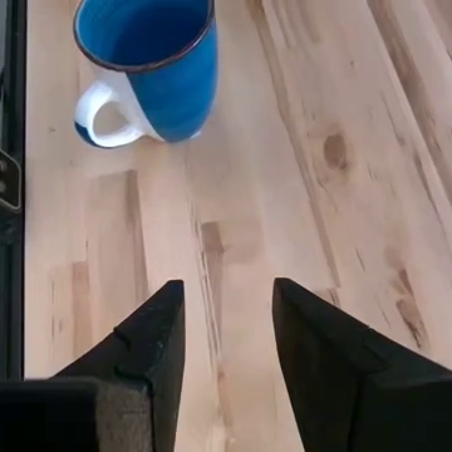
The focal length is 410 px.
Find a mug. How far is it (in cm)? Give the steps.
Location: (145, 39)
Opposite edges: (96, 74), (216, 74)
Size in the image = 216 - 96 = 120 px
True size ~ 8.1 cm
Depth = focal length * true size / size in the image = 410 * 8.1 / 120 = 27.7 cm
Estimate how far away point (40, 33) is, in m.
0.398
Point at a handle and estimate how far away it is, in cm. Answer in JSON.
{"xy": [101, 94], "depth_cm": 25.6}
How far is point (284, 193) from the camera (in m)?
0.304
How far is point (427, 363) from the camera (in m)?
0.064
